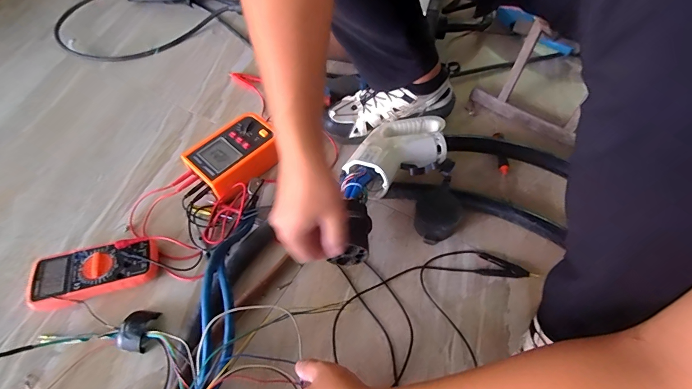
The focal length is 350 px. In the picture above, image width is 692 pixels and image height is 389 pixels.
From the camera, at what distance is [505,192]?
2.154 ft

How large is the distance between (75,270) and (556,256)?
0.758 m

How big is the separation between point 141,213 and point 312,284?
0.342 m

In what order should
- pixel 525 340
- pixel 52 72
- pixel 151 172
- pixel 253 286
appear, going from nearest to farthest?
pixel 525 340, pixel 253 286, pixel 151 172, pixel 52 72

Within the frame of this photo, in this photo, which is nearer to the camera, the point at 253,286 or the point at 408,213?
the point at 253,286

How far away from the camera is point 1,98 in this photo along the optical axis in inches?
33.78

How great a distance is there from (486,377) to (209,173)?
1.725 feet

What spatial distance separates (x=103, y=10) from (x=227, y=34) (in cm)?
40.4

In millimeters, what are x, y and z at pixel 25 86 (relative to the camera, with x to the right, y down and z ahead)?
(-786, -265, 866)

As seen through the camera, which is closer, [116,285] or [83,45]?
[116,285]

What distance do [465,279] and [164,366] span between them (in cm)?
46.1

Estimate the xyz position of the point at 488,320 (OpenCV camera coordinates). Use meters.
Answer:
(0.210, 0.185, 0.519)

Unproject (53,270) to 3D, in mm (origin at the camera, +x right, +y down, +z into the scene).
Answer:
(-449, 116, 541)

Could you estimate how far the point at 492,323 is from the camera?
0.518m

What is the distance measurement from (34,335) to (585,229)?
2.367 ft

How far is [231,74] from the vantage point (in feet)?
2.806

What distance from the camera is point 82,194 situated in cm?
67.6

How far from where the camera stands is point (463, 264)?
0.571 meters

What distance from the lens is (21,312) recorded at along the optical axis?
0.548m

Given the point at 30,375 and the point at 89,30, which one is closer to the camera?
the point at 30,375

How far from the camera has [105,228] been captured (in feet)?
2.078

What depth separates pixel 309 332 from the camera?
0.517m

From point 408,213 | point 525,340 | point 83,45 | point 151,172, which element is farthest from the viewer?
point 83,45
